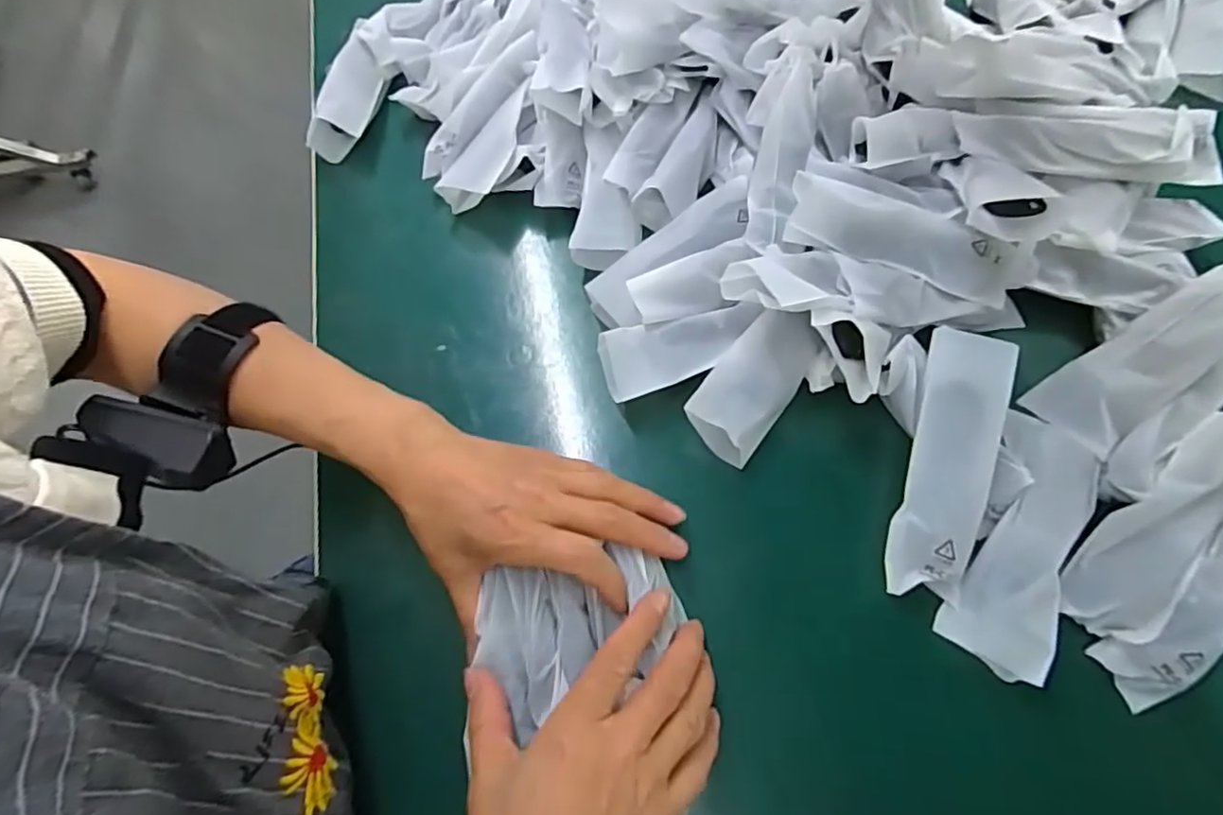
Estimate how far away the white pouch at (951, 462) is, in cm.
35.4
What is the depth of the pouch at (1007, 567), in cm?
34.8
